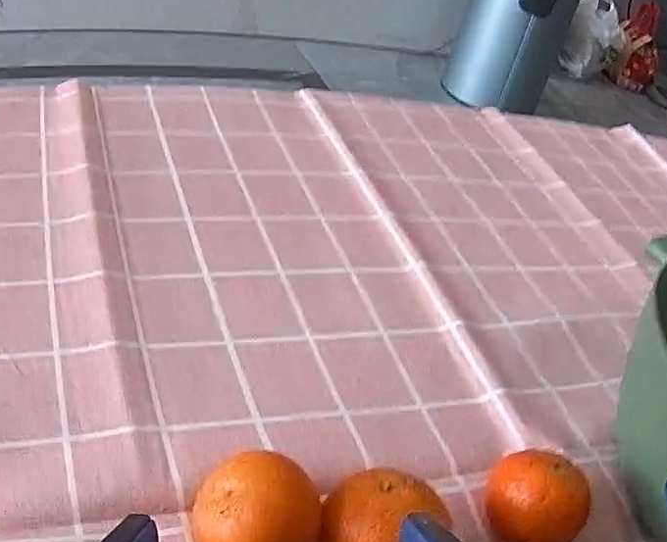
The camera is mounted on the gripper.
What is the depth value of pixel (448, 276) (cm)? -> 40.5 cm
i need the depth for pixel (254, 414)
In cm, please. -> 29.3 cm
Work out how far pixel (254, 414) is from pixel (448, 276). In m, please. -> 0.158 m
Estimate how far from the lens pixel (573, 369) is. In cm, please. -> 37.0 cm
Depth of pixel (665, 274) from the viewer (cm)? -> 31.6 cm
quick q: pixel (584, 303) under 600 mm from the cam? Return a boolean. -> true
